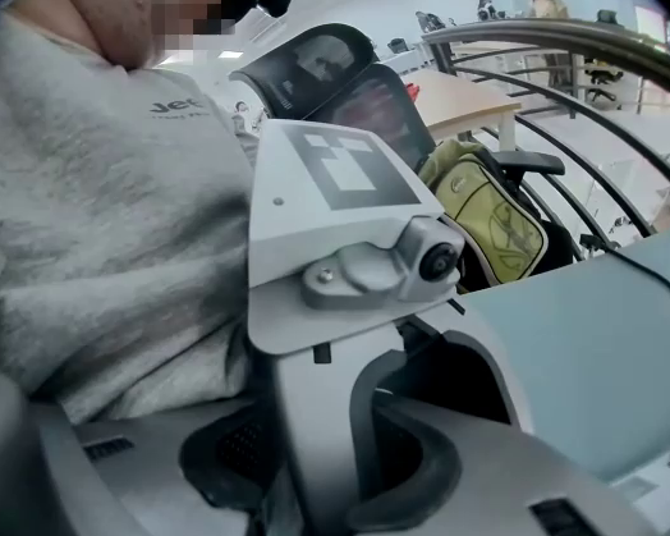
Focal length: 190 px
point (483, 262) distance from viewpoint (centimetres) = 40.6
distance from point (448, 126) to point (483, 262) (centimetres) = 48.0
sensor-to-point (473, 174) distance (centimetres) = 41.8
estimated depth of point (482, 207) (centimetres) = 40.9
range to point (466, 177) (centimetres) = 42.0
